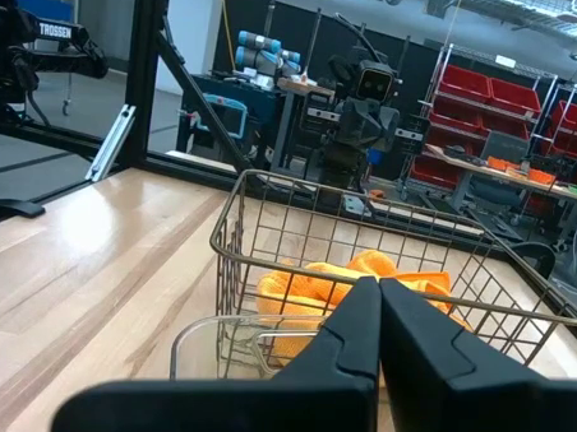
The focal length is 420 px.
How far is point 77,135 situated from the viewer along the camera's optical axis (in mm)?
804

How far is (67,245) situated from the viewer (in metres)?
0.471

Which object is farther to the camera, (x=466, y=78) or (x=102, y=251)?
(x=466, y=78)

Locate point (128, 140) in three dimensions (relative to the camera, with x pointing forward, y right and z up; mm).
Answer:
(742, -268, 128)

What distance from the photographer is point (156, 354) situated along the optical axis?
33.8cm

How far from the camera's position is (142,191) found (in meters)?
0.663

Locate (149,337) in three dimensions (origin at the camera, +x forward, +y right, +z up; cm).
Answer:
(35.6, -11.3, -10.1)

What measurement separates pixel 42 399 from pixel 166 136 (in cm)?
415.4

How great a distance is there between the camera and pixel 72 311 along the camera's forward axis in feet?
1.208

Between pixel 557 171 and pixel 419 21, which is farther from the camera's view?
pixel 419 21

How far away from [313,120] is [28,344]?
42.4cm

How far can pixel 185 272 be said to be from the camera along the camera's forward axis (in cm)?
46.8

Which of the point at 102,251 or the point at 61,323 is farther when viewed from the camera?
the point at 102,251

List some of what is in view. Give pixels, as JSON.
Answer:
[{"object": "wire basket", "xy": [336, 278]}]

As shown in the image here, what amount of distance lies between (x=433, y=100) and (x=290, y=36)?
1581 mm

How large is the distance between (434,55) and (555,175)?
174.8 centimetres

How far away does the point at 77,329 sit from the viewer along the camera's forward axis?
0.349m

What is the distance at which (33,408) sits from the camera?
0.902 ft
